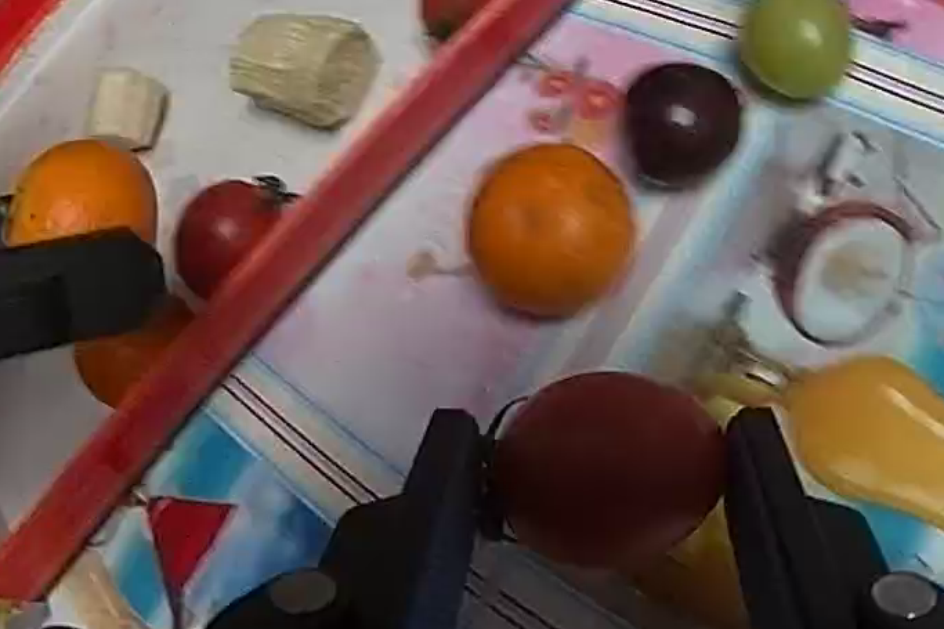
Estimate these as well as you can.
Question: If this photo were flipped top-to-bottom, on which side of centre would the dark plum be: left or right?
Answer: right

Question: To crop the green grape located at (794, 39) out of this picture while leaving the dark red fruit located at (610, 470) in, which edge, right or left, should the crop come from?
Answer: right

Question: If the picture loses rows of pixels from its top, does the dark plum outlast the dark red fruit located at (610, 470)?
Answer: no

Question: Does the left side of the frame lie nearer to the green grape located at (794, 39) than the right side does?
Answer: no

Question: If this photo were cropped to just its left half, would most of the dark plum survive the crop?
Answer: no

